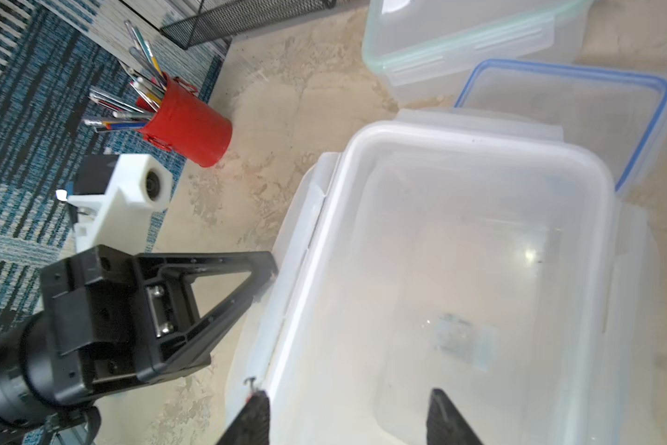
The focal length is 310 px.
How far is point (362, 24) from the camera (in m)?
0.458
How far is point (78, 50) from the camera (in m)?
0.521
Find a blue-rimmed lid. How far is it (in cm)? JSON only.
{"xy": [610, 110], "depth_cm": 26.0}
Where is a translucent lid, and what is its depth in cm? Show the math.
Position in the image: (443, 5)
Opposite edges: (368, 15), (569, 15)
Apparent size = 569 - 368 = 201 px
True size: about 18.1 cm
Distance = focal length * true size / apparent size = 310 * 18.1 / 201 = 27.9 cm
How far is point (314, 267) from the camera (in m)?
0.197
